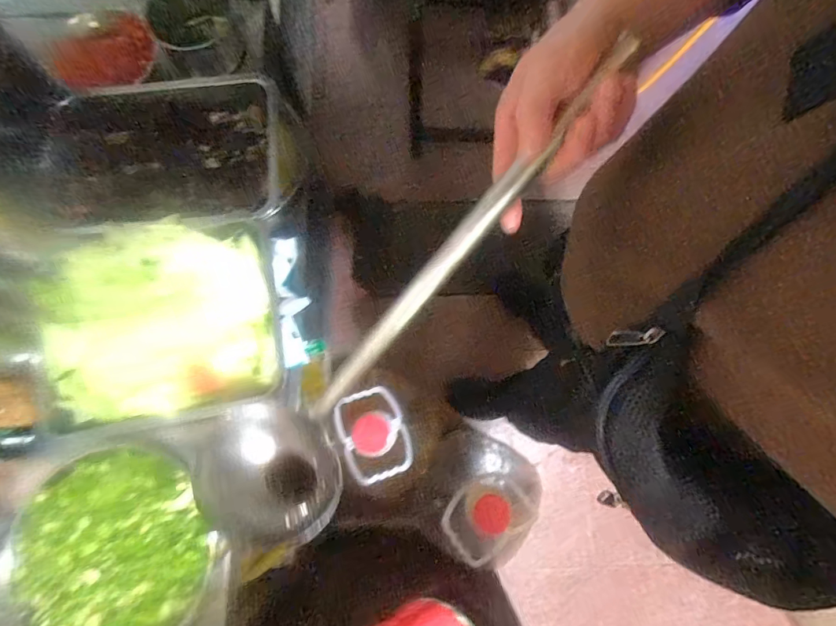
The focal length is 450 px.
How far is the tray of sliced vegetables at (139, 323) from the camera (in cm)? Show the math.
Endpoints: (36, 338), (273, 299)
Actual size ≈ 29.3 cm
Apparent size = √((273 - 36)² + (338 - 299)²) = 240 px
Distance from the camera = focal length × actual size / apparent size = 450 × 29.3 / 240 = 54.9 cm
